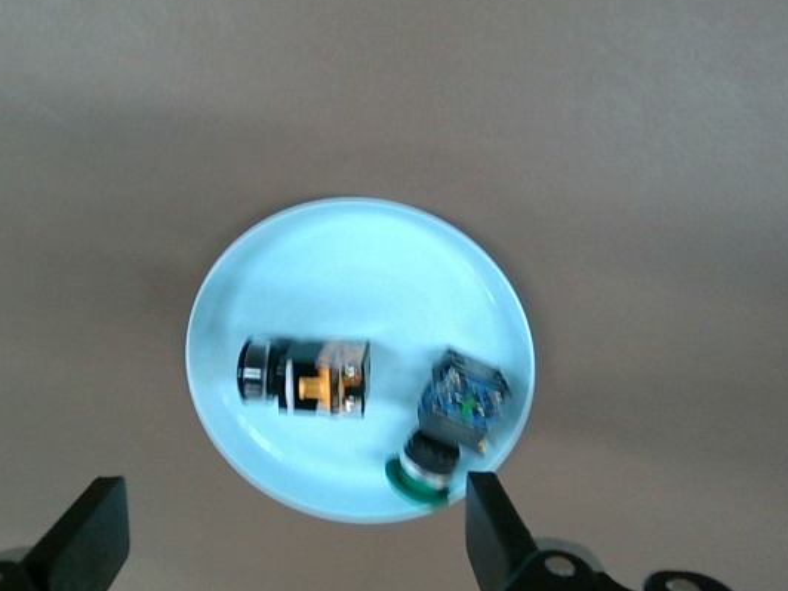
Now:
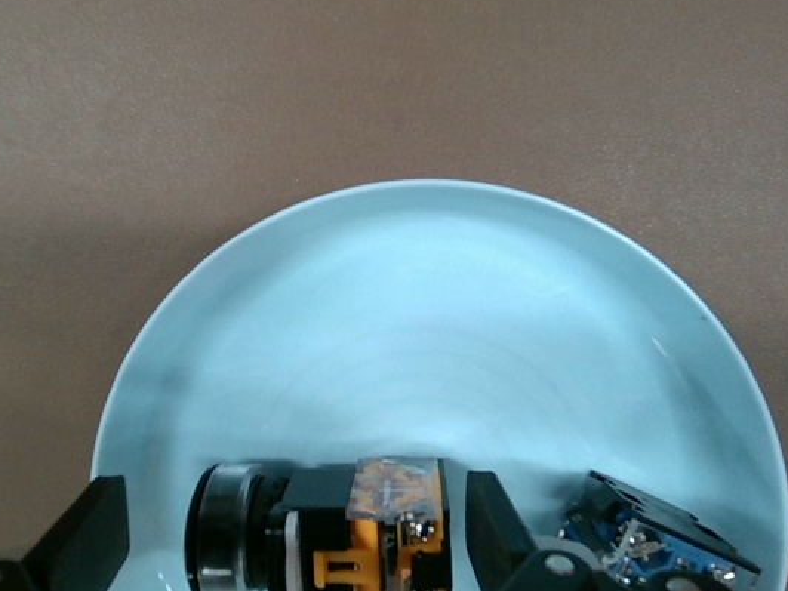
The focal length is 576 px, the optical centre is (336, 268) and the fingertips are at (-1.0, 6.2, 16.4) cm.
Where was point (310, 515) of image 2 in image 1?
[298, 364]
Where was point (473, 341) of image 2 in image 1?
[387, 279]
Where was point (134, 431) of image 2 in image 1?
[207, 320]
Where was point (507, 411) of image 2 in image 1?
[404, 316]
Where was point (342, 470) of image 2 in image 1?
[316, 343]
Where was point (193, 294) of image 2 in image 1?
[237, 251]
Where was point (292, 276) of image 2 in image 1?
[291, 240]
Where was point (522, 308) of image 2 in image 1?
[413, 263]
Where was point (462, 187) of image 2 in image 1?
[383, 202]
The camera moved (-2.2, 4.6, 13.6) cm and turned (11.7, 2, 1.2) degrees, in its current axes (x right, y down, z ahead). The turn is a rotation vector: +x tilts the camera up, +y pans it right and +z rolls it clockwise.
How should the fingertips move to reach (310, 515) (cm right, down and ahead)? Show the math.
Same point in image 1: (298, 364)
Lens distortion: small
Without the rotation = (298, 364) rotated by (-11.7, -2, -1.2) degrees = (278, 493)
Shift in x = 278 - 310 = -32 px
Pixels from centre = 278 - 336 = -58 px
Depth = (focal length · move right - pixels from centre · move ahead) / shift = (576 · (-2.2) - (-58) · 13.6) / (-32) = (-1267.2 - (-788.8)) / (-32) = -478.4 / (-32) = 14.9 cm
Right of the camera = (x - centre x) · depth / focal length = (310 - 336) · 14.9 / 576 = -0.7 cm
Down from the camera = (y - centre y) · depth / focal length = (515 - 268) · 14.9 / 576 = 6.4 cm
Offset = (right, down, depth) - fingertips = (-0.7, 6.4, 14.9) - (-1.0, 6.2, 16.4) = (0.3, 0.2, -1.5) cm
Is that point where the fingertips would close? yes
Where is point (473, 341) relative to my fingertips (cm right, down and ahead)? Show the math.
Same point in image 1: (387, 279)
Lens distortion: small
Without the rotation = (387, 279) rotated by (-11.7, -2, -1.2) degrees = (369, 398)
Shift in x = 369 - 473 = -104 px
Pixels from centre = 369 - 336 = 33 px
Depth = (focal length · move right - pixels from centre · move ahead) / shift = (576 · (-2.2) - 33 · 13.6) / (-104) = (-1267.2 - 448.8) / (-104) = -1716 / (-104) = 16.5 cm
Right of the camera = (x - centre x) · depth / focal length = (473 - 336) · 16.5 / 576 = 3.9 cm
Down from the camera = (y - centre y) · depth / focal length = (341 - 268) · 16.5 / 576 = 2.1 cm
Offset = (right, down, depth) - fingertips = (3.9, 2.1, 16.5) - (-1.0, 6.2, 16.4) = (4.9, -4.1, 0.1) cm
Is that point where the fingertips would close? no
